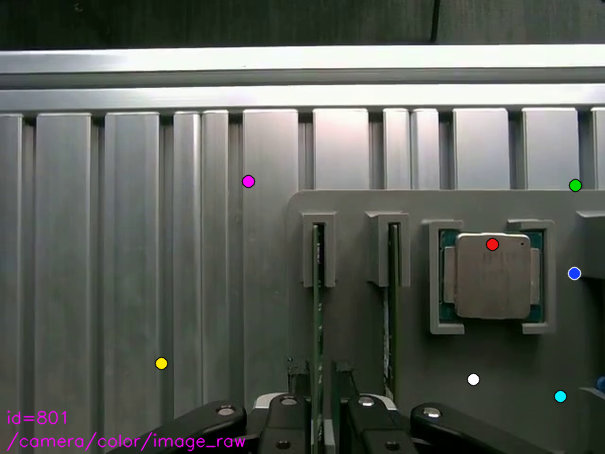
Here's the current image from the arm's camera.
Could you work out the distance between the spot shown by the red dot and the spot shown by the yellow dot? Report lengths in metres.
0.188 m.
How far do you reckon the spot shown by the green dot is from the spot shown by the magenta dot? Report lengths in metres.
0.185 m.
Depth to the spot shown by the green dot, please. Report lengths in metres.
0.208 m.
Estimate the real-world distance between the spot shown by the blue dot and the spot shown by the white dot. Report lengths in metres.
0.080 m.
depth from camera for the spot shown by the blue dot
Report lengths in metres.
0.200 m.
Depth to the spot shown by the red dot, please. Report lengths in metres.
0.186 m.
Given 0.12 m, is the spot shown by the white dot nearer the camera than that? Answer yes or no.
No.
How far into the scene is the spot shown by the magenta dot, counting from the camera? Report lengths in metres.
0.209 m.
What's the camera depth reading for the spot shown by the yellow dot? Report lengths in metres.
0.208 m.
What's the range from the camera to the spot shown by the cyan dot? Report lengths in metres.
0.199 m.
